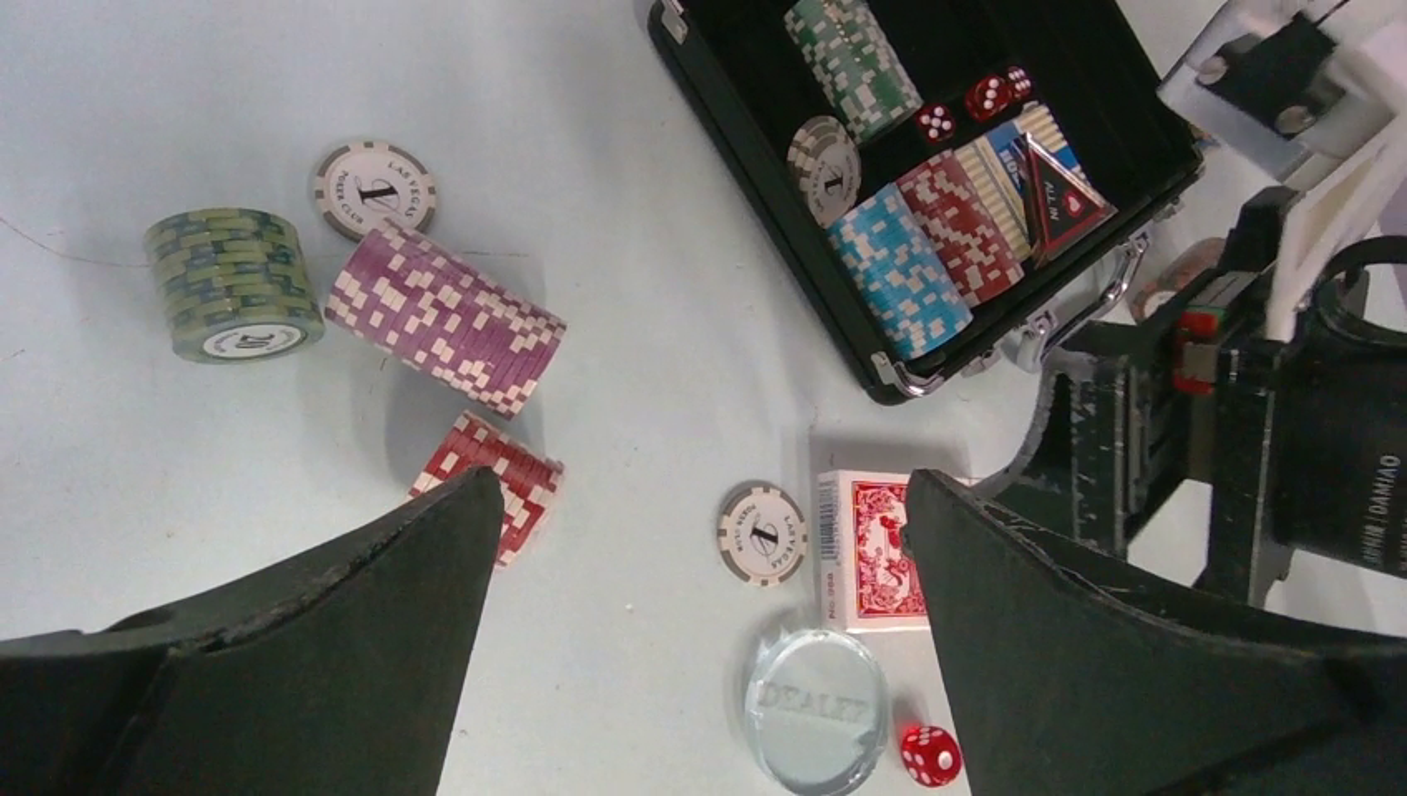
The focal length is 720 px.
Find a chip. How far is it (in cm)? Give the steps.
Location: (374, 183)
Edge pixels: (316, 197), (434, 179)
Span in the image = √((434 − 316)² + (197 − 179)²) = 119 px
Actual span ≈ 4.1 cm
Distance = focal length × actual span / span in the image = 720 × 4.1 / 119 = 24.8 cm
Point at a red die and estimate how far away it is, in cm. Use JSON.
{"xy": [929, 753], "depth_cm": 29.0}
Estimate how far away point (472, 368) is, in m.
0.23
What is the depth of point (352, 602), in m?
0.09
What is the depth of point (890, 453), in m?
0.33
